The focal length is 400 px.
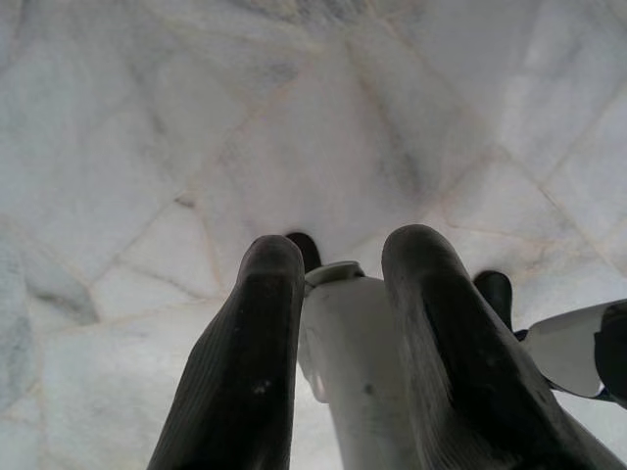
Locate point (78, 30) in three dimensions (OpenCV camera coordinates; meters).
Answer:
(-0.367, -0.314, 0.610)

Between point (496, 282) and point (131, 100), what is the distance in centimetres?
65.1

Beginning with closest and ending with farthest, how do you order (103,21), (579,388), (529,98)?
(579,388) → (103,21) → (529,98)

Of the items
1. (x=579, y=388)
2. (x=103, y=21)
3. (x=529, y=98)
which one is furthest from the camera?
(x=529, y=98)

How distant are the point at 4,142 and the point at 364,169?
1.839 ft

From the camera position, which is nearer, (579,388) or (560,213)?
(579,388)

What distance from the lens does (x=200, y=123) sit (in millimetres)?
623

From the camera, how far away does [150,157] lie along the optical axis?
621 millimetres

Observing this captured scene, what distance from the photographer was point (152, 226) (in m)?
0.625

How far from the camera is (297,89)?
0.630 meters

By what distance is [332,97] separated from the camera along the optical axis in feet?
2.081

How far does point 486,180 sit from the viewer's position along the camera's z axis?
0.658m

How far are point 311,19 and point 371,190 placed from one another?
0.288m

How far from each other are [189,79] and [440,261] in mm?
630

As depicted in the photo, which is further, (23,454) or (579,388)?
(23,454)

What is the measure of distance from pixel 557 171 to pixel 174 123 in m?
0.636

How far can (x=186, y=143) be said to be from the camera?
0.623m

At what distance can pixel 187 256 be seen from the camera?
629 mm

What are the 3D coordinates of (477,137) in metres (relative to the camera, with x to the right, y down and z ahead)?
(0.265, -0.159, 0.655)

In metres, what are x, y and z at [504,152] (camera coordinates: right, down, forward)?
(0.311, -0.136, 0.660)

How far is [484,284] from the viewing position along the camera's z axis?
2.155 ft

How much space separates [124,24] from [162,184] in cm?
25.3
